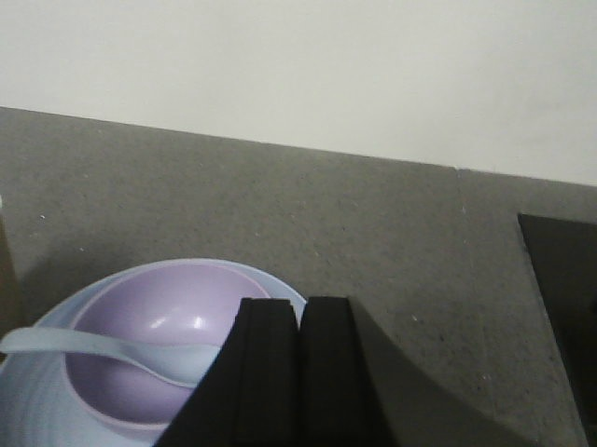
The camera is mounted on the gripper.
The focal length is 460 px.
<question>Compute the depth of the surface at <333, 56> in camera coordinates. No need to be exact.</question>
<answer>Depth: 58 centimeters.</answer>
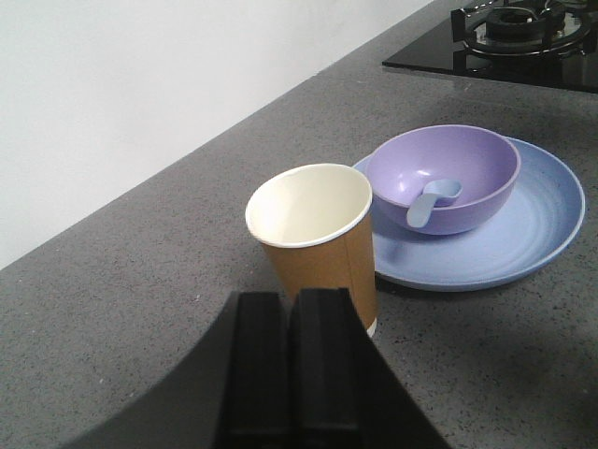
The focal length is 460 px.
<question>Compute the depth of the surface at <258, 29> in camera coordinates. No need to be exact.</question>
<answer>Depth: 73 centimeters.</answer>
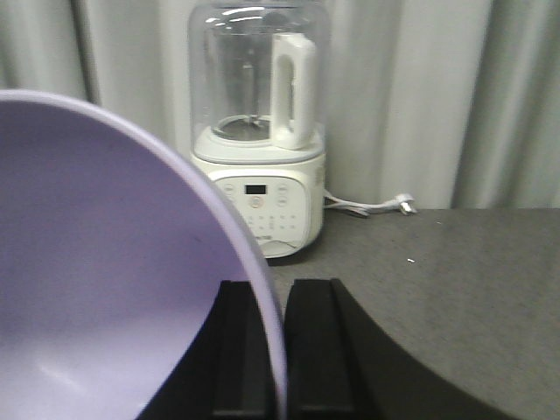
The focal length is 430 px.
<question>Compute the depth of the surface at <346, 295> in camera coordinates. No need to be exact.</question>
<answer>Depth: 11 centimeters.</answer>
